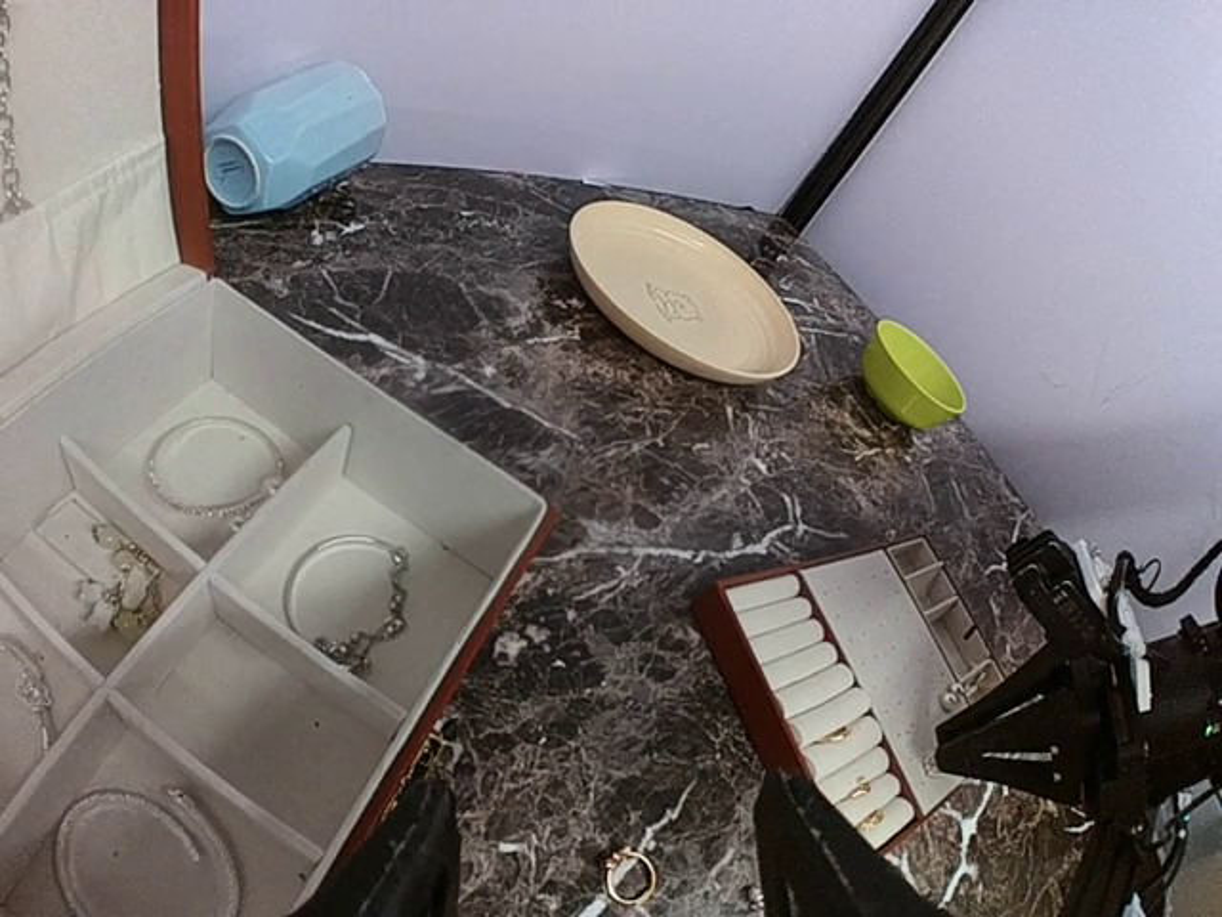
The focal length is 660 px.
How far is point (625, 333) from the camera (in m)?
0.42
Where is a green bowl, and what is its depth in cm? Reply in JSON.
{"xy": [913, 386], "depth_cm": 50.7}
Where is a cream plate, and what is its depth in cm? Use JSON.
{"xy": [673, 287], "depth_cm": 50.2}
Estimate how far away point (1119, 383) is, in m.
0.56
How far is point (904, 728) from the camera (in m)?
0.29
